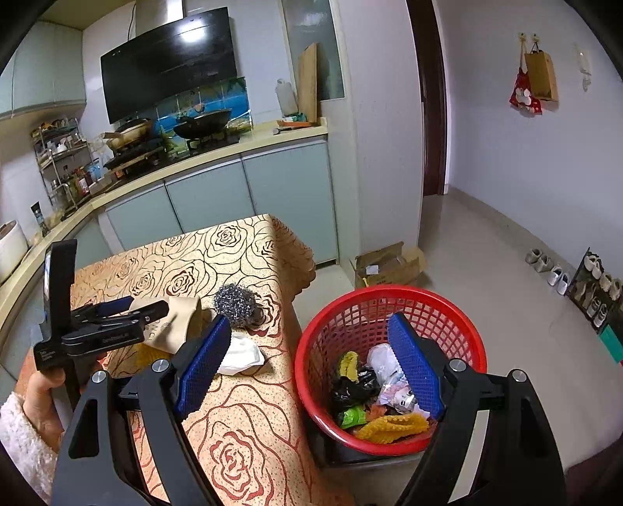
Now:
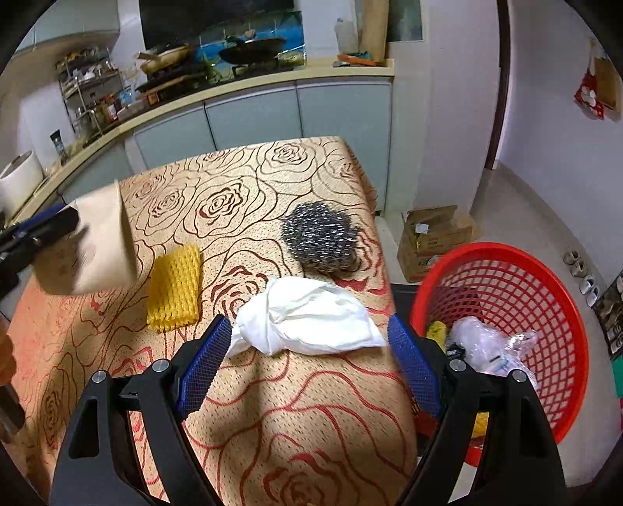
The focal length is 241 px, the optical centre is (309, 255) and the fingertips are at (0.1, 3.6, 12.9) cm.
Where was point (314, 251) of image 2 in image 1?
[230, 315]
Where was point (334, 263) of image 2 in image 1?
[242, 321]
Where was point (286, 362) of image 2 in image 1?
[220, 381]
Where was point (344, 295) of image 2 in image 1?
[244, 339]
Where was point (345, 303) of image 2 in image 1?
[245, 343]
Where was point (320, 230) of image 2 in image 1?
[231, 303]
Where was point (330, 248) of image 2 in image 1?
[238, 313]
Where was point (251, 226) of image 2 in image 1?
[200, 300]
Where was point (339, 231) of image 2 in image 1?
[241, 302]
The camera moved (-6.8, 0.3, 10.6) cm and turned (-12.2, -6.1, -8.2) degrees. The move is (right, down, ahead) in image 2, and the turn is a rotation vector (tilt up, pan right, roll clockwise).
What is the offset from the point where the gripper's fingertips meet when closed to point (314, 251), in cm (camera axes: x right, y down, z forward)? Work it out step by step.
Same point in image 1: (230, 315)
Lens distortion: too large to triangulate
Depth ≈ 15.9 cm
Right of the camera = (x − centre x) × depth ÷ focal length = (314 − 309) × 15.9 ÷ 241 = 0.3 cm
Down from the camera = (y − centre y) × depth ÷ focal length = (251 − 255) × 15.9 ÷ 241 = -0.3 cm
Offset = (right, down, depth) − fingertips = (0.3, -0.3, 15.9) − (0.1, 3.6, 12.9) = (0.2, -3.9, 3.0) cm
Would closing now pinch that exact spot? no
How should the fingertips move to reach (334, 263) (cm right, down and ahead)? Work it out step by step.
Same point in image 1: (242, 321)
Lens distortion: too large to triangulate
Depth ≈ 15.9 cm
Right of the camera = (x − centre x) × depth ÷ focal length = (334 − 309) × 15.9 ÷ 241 = 1.6 cm
Down from the camera = (y − centre y) × depth ÷ focal length = (263 − 255) × 15.9 ÷ 241 = 0.5 cm
Offset = (right, down, depth) − fingertips = (1.6, 0.5, 15.9) − (0.1, 3.6, 12.9) = (1.5, -3.1, 3.0) cm
Would closing now pinch that exact spot? no
